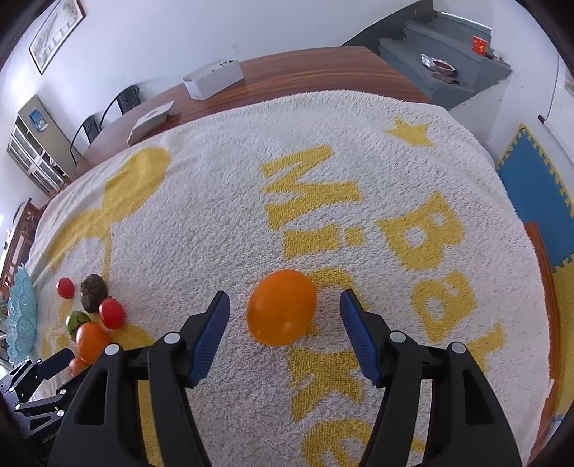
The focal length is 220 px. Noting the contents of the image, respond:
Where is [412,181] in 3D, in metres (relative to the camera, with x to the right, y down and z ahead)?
(0.104, -0.045, 0.155)

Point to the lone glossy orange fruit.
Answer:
(282,307)

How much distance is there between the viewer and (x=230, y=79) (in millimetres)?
355

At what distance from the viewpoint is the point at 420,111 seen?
185mm

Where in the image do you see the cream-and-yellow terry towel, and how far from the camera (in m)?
[215, 223], 0.175 m

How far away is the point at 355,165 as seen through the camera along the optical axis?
0.575 feet

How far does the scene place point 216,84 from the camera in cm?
34.4

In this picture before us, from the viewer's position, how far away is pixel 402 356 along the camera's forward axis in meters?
0.06

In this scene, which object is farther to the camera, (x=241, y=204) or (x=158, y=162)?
(x=158, y=162)

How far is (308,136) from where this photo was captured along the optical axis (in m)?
0.21

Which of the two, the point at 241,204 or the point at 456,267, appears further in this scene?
the point at 241,204

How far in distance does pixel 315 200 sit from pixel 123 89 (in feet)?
8.12

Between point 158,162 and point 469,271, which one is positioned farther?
point 158,162

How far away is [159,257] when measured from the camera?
171 millimetres

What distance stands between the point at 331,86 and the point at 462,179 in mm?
238

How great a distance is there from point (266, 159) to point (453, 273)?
0.18m

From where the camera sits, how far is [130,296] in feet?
0.52

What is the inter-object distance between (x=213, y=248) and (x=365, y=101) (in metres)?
0.22

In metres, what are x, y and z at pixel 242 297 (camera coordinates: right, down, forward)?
(-0.028, 0.040, 0.139)
